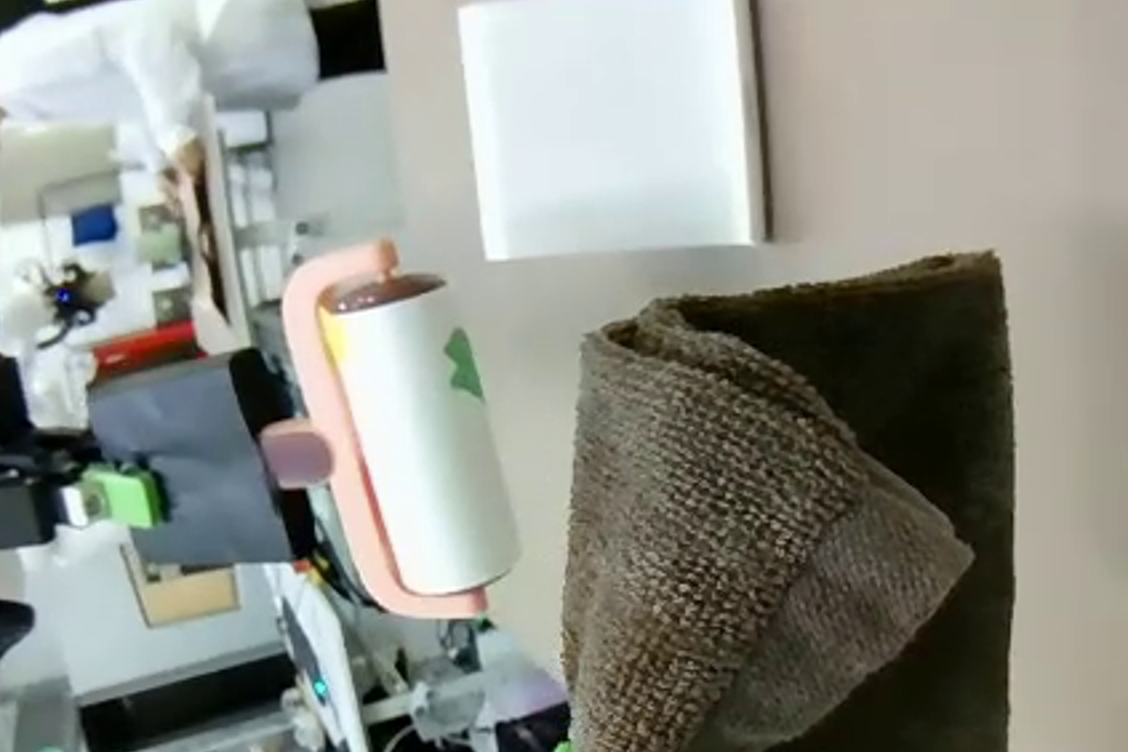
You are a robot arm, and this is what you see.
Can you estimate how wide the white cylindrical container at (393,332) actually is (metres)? 0.045 m
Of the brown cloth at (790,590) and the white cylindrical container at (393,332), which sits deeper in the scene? the white cylindrical container
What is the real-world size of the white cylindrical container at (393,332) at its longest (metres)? 0.114 m
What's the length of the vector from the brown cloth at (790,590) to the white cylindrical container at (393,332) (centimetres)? 23.0 cm
